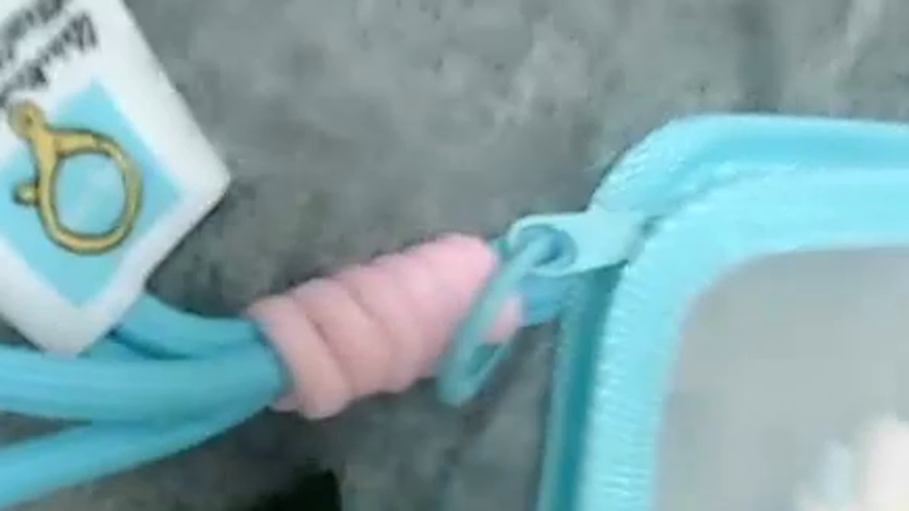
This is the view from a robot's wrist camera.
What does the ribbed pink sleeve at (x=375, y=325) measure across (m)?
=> The real width of the ribbed pink sleeve at (x=375, y=325) is roughly 0.017 metres.
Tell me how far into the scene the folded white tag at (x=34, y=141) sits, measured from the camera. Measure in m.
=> By my estimate, the folded white tag at (x=34, y=141) is 0.091 metres from the camera.
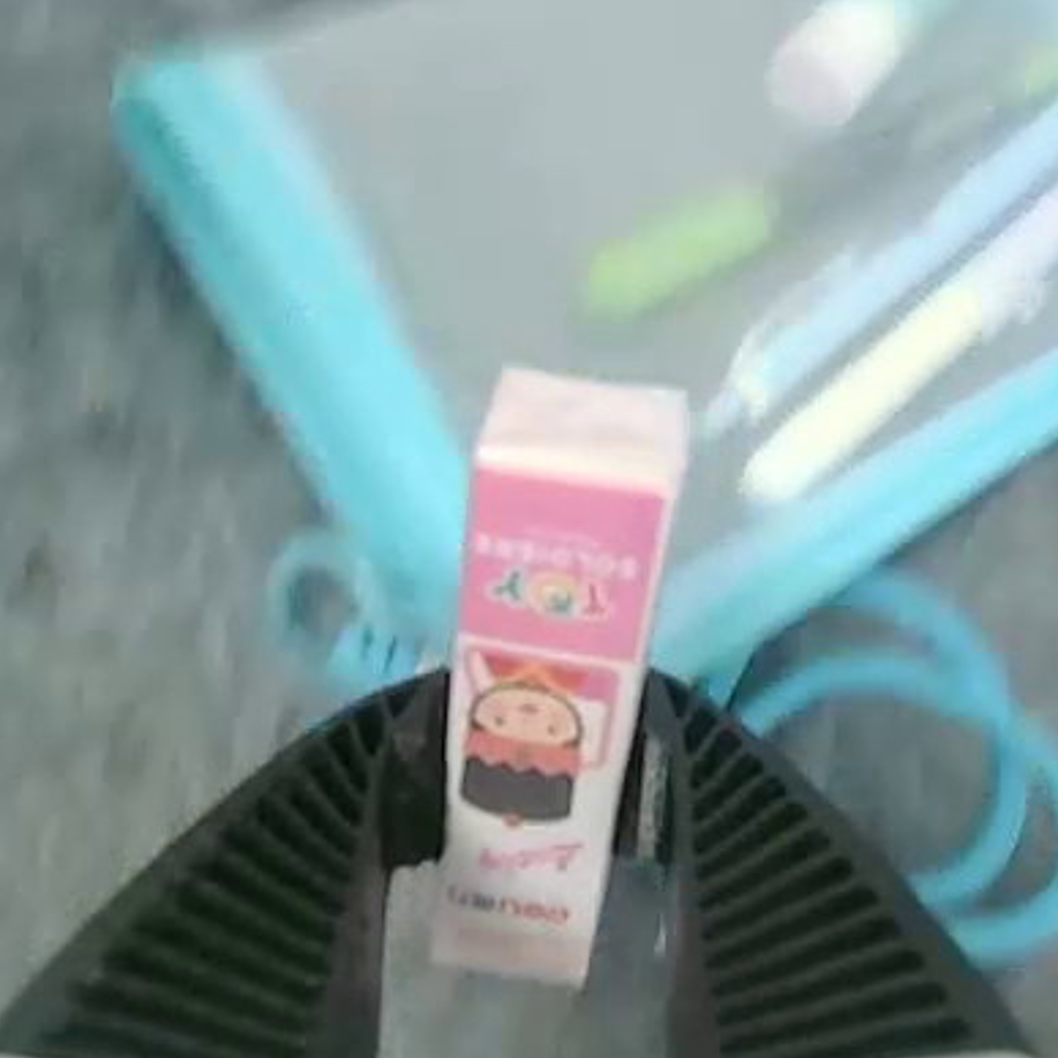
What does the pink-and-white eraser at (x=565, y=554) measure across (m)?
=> The real width of the pink-and-white eraser at (x=565, y=554) is roughly 0.017 metres.
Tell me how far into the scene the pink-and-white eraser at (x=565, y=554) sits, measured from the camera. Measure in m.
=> By my estimate, the pink-and-white eraser at (x=565, y=554) is 0.104 metres from the camera.
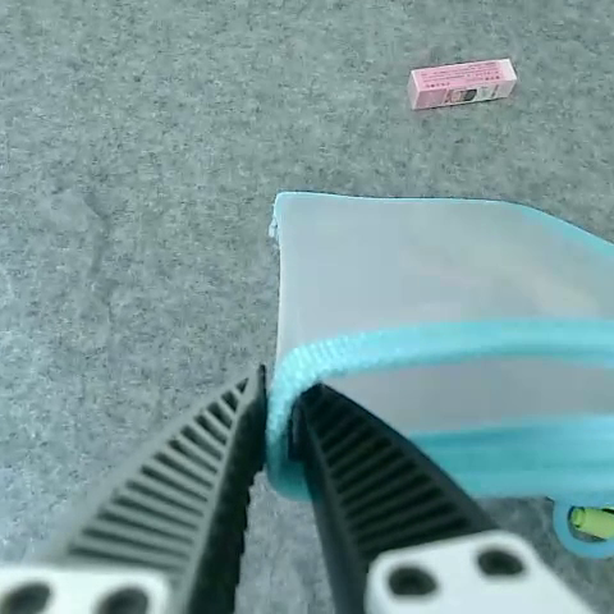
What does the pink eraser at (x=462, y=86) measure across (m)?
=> The real width of the pink eraser at (x=462, y=86) is roughly 0.020 metres.
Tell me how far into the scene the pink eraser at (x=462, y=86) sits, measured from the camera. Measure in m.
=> By my estimate, the pink eraser at (x=462, y=86) is 0.306 metres from the camera.
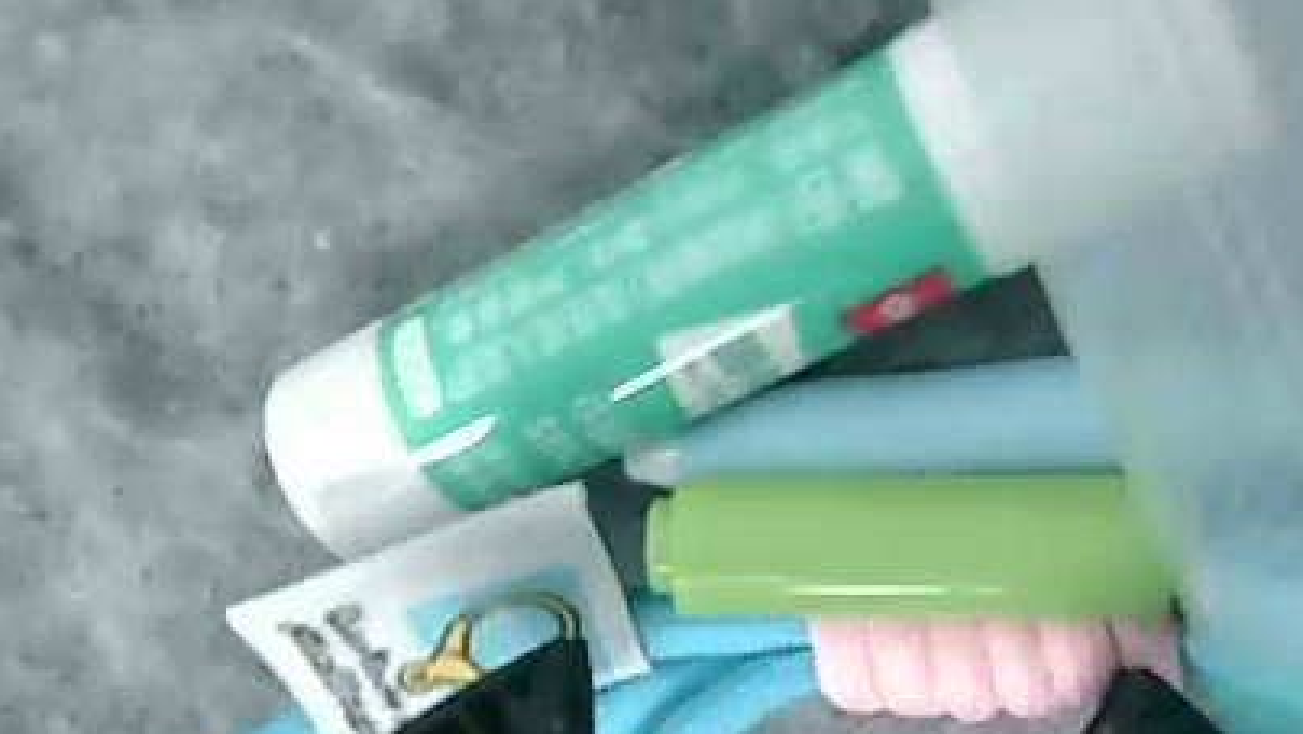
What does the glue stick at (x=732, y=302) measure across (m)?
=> The real width of the glue stick at (x=732, y=302) is roughly 0.019 metres.
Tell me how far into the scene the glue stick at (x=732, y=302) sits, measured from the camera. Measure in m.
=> By my estimate, the glue stick at (x=732, y=302) is 0.118 metres from the camera.
